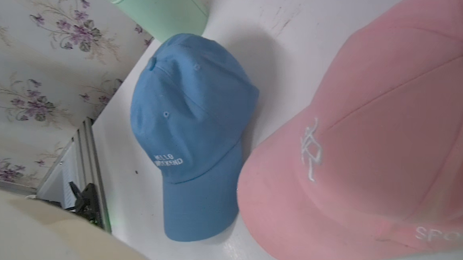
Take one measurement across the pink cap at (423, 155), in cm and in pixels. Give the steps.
Real span ≈ 16.8 cm
Edge pixels: (373, 21), (457, 247)
Span in the image = √((457 − 373)² + (247 − 21)²) = 241 px
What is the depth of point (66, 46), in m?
0.605
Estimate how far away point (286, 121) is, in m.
0.340
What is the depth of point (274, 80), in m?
0.368
